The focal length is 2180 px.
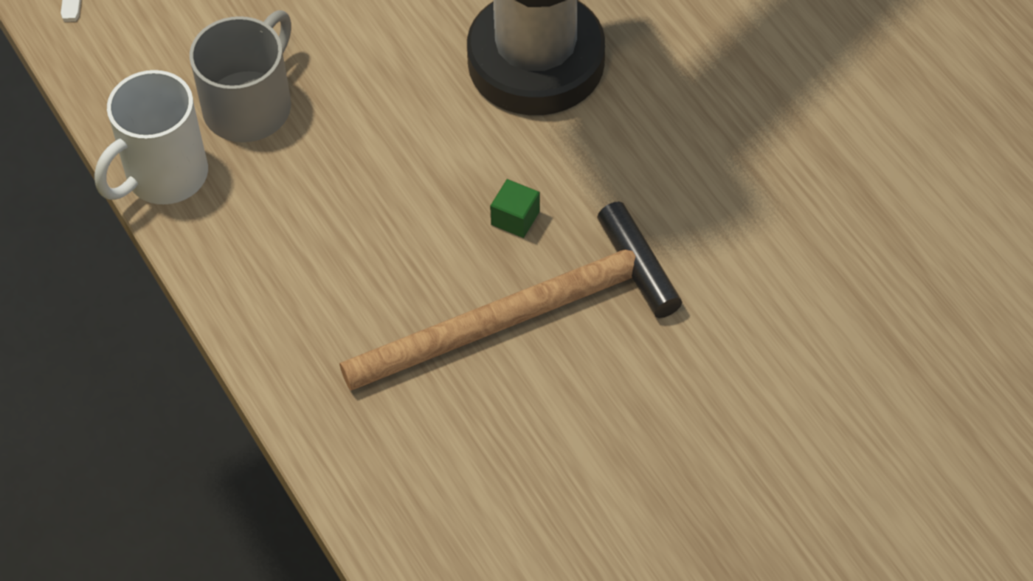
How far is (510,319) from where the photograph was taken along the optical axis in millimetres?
1829

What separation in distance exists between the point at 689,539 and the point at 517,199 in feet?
1.118

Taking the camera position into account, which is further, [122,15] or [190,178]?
[122,15]

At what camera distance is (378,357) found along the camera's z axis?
5.914 feet

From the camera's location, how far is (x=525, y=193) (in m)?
1.882

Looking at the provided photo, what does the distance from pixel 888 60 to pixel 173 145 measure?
0.654m

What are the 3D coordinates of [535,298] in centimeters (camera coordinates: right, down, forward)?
(1.6, 0.7, 183.3)

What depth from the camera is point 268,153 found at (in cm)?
195.0

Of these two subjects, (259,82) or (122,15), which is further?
(122,15)

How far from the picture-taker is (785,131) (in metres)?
1.954

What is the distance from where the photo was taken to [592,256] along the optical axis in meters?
1.884

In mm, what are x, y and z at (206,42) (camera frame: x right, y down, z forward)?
(-276, -221, 1938)

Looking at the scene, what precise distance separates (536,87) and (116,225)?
1.158 metres

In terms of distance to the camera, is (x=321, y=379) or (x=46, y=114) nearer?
(x=321, y=379)

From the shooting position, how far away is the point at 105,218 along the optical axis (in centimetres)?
295.8

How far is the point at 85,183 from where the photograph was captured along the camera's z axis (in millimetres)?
2990

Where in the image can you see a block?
(515, 208)

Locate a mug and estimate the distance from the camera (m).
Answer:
[159,155], 1.863 m

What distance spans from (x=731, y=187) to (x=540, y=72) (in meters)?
0.200
